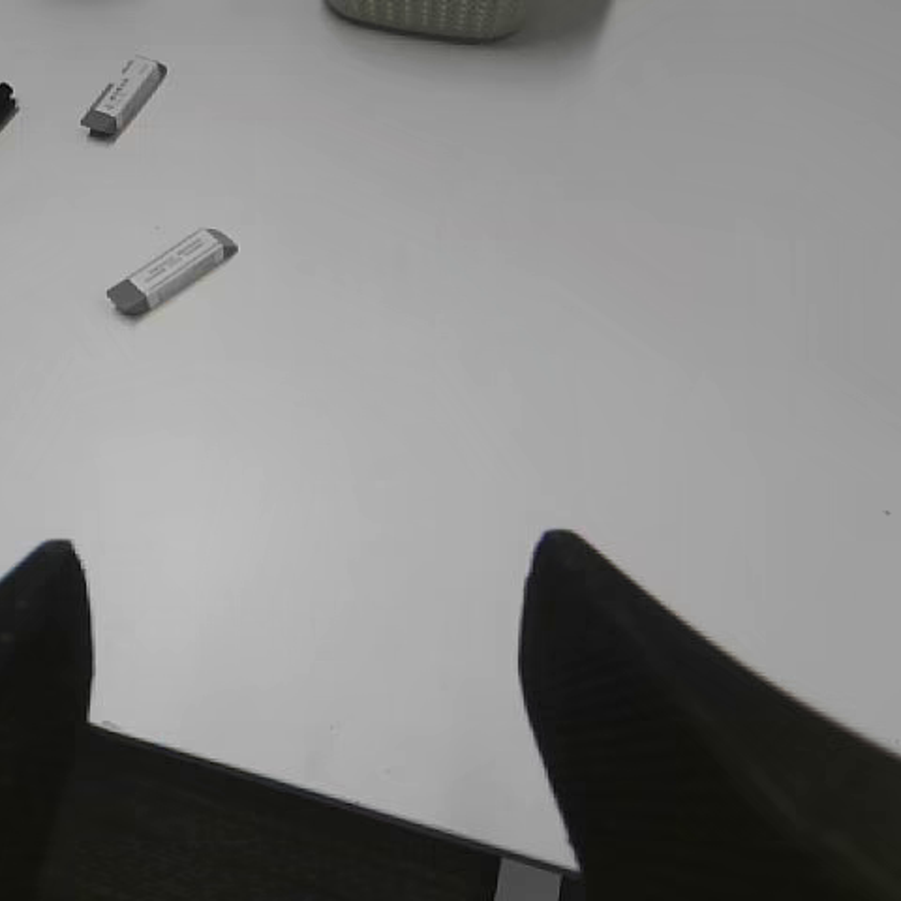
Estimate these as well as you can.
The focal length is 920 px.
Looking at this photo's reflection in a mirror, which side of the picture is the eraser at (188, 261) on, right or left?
right
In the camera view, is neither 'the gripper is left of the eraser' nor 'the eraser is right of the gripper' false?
no
